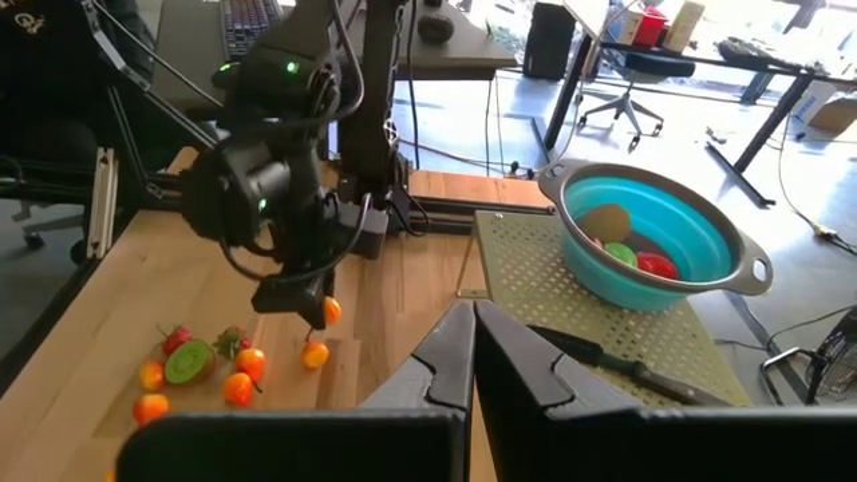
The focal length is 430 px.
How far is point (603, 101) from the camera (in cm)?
332.6
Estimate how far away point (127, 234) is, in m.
0.625
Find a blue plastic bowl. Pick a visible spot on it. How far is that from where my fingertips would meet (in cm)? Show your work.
Where the fingertips would meet: at (479, 314), depth ≈ 10.9 cm
Blue plastic bowl: at (721, 261), depth ≈ 44.9 cm
Forward = object depth - fingertip depth = 44.9 - 10.9 = 34.0 cm
Right of the fingertips ≈ 28.6 cm
Down from the fingertips ≈ 0.3 cm
Distance = √(forward² + right² + down²) = √(34.0² + 28.6² + 0.3²) = 44.4 cm
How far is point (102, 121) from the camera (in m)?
0.568
